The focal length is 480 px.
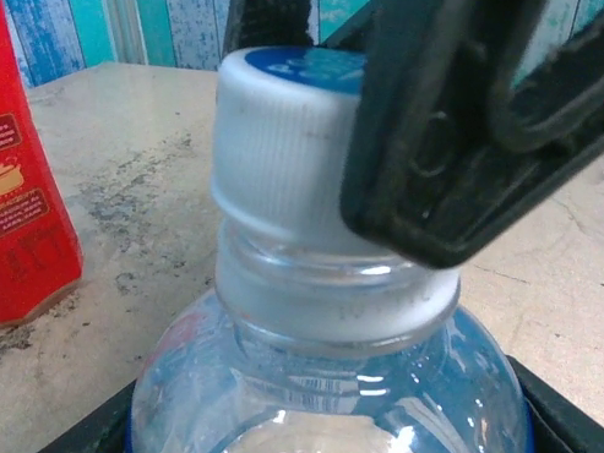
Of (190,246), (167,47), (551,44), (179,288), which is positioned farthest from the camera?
(167,47)

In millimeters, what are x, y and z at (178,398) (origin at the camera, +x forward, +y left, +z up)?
(79, 20, -28)

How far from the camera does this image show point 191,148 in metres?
0.449

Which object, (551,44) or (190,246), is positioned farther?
(551,44)

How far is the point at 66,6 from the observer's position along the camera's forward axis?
2.172ft

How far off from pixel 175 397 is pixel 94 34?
30.05 inches

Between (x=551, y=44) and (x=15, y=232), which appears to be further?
(x=551, y=44)

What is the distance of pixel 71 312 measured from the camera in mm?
263

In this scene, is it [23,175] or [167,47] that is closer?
[23,175]

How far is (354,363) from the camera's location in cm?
7.3

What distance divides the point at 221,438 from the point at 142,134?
44.9 centimetres

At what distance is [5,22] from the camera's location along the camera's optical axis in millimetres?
215

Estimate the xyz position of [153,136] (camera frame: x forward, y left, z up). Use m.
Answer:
(0.473, 0.144, 0.088)

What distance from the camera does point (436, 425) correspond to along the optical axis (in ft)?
0.239

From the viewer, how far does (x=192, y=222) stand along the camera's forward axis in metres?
0.338

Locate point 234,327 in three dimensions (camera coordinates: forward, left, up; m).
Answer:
(0.079, 0.011, -0.016)

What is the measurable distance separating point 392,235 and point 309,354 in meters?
0.027

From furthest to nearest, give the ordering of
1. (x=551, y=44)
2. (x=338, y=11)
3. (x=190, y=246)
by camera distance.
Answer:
(x=338, y=11) → (x=551, y=44) → (x=190, y=246)

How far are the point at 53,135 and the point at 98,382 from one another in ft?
1.116

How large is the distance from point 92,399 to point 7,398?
0.037 metres

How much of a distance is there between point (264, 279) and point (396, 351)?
2.4 centimetres

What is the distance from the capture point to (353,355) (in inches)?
2.80

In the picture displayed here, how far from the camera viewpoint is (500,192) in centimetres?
5.5
